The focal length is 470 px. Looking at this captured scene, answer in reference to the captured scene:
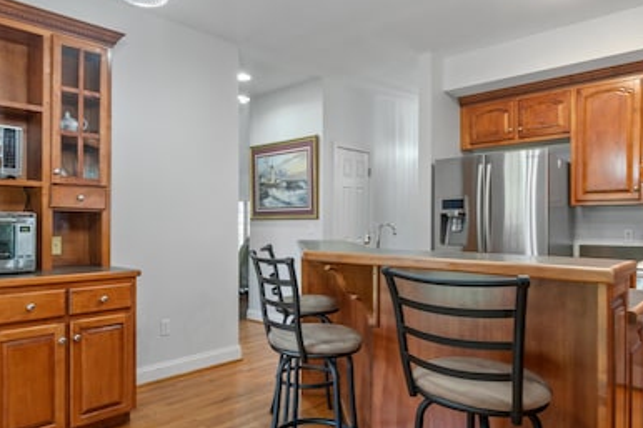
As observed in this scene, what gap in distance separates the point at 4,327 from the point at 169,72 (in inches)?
87.8

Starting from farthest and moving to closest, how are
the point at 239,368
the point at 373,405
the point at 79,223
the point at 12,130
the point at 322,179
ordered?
the point at 322,179
the point at 239,368
the point at 79,223
the point at 12,130
the point at 373,405

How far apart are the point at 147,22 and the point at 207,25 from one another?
0.47 meters

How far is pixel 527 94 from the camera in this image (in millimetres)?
4390

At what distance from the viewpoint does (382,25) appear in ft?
12.6

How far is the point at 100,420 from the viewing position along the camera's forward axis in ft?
8.51

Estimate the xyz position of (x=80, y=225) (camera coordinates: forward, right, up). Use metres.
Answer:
(3.09, -1.63, -0.08)

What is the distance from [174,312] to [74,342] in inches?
46.7

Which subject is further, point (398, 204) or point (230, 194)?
point (398, 204)

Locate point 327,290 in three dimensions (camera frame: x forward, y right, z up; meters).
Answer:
(2.67, 0.02, -0.44)

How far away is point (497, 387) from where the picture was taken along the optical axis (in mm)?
1439

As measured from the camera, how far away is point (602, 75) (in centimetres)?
400

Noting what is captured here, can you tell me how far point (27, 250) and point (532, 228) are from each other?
3.61m

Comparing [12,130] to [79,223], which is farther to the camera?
[79,223]

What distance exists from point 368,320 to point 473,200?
8.06ft

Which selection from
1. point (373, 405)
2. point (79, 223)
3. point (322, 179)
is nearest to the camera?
point (373, 405)

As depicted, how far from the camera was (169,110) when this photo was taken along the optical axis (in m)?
3.66

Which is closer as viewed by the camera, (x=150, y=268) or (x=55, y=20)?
(x=55, y=20)

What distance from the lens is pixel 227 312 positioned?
4040mm

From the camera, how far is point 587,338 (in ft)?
5.02

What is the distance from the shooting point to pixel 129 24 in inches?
134

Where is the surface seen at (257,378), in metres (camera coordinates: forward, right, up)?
(3.63, -0.51, -1.29)

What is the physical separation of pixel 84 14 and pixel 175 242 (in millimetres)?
1734
